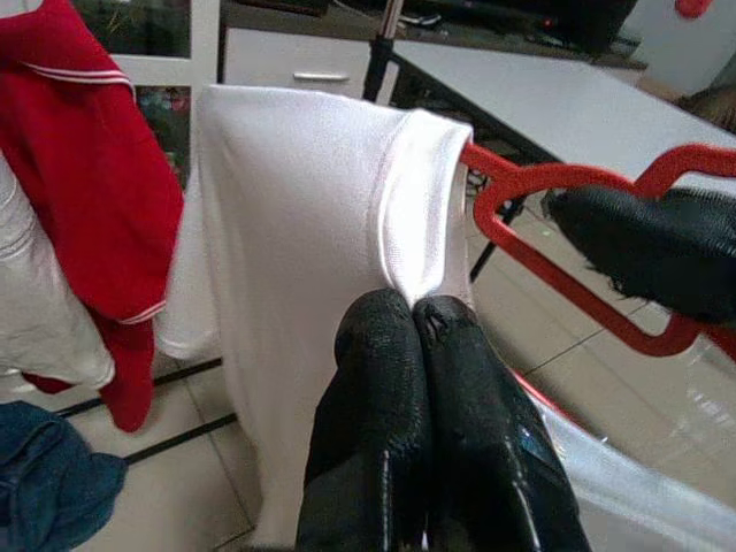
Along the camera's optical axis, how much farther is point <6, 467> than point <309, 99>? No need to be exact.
23 in
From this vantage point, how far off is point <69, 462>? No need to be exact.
30 in
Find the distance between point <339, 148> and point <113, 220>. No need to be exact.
15 in
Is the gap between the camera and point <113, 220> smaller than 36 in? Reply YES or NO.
YES
